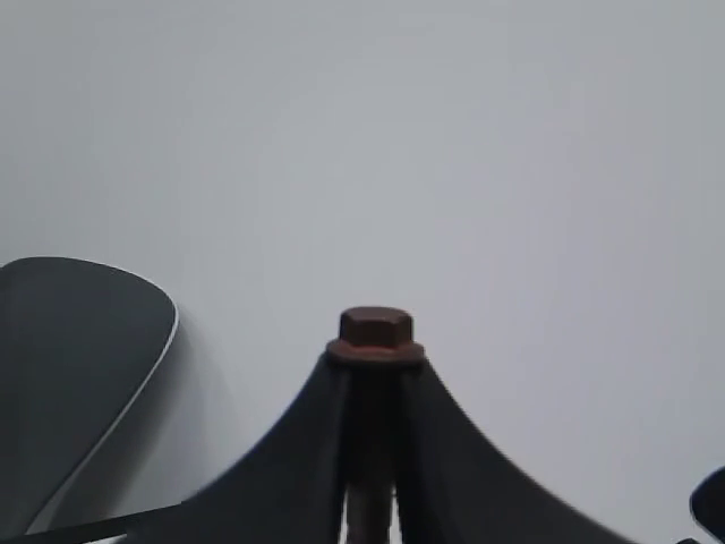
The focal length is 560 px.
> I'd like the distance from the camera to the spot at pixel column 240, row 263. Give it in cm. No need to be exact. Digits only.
88
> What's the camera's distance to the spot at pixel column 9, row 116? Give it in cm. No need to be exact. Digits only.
121
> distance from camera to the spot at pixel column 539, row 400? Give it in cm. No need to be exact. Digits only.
63
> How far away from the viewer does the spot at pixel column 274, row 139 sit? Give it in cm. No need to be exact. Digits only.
87
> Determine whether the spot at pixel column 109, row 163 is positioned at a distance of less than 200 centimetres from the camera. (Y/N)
Y
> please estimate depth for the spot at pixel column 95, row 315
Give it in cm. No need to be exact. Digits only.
93
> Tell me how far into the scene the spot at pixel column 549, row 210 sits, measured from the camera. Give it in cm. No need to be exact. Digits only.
66
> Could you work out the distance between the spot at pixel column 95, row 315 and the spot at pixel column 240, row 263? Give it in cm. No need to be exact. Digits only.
27
